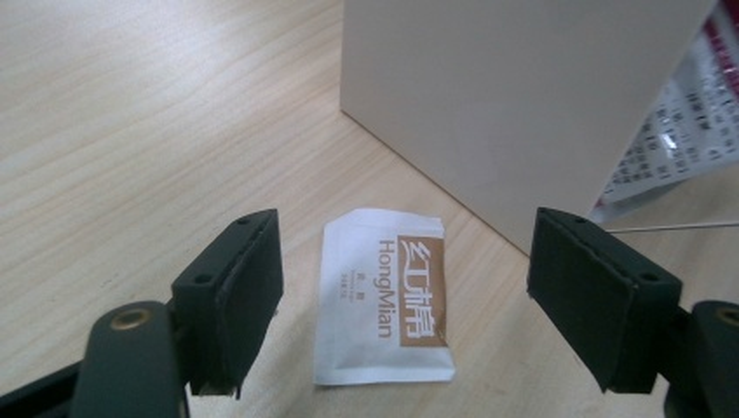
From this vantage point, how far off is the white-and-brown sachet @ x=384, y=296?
Close to 5.6 in.

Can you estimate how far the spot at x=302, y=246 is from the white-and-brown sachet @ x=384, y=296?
Straight line: 1.6 in.

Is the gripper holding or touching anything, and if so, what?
Nothing; its jaws are open.

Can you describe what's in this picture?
An open black gripper is positioned around a small white-and-brown HongMian sachet on a light wood-grain surface, with a plain pale box-like object and part of a printed plastic package behind it.

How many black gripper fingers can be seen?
There are two black gripper fingers.

